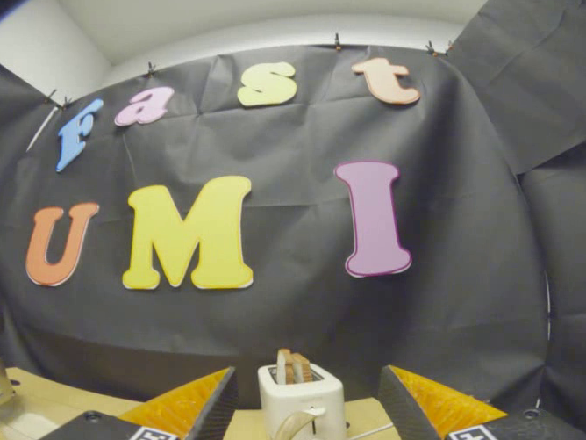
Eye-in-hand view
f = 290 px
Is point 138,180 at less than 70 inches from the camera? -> yes
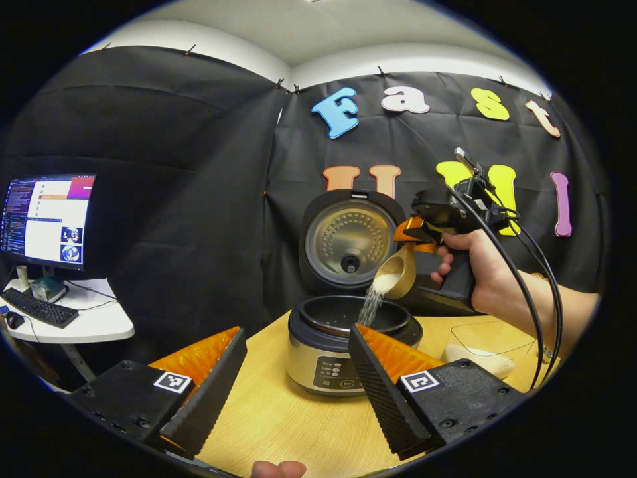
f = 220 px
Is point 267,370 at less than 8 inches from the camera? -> no
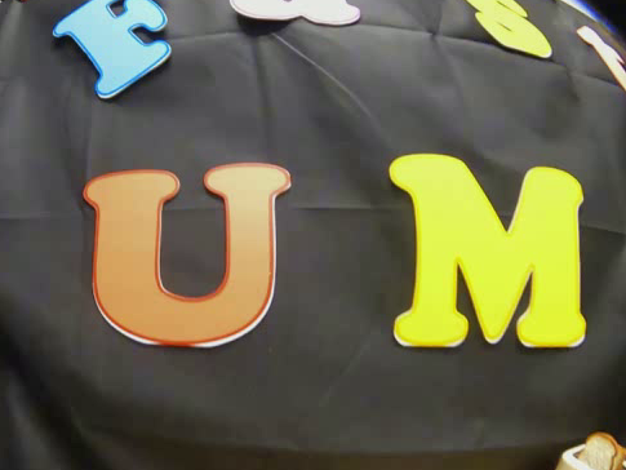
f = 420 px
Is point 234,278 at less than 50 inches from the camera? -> yes
